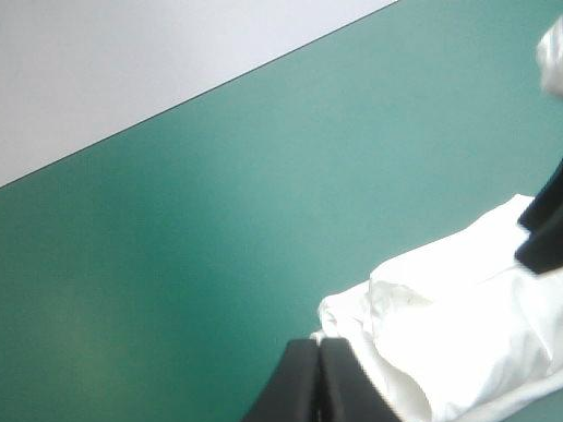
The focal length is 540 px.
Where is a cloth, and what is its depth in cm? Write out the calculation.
Location: (462, 337)
Edge pixels: (433, 242), (518, 409)
Apparent size = √((518 - 433)² + (409 - 242)²) = 187 px
True size ≈ 14.9 cm
Distance = focal length · true size / apparent size = 540 · 14.9 / 187 = 43.0 cm
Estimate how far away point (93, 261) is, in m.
0.539
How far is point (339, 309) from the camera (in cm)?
43.6
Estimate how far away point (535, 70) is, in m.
0.557
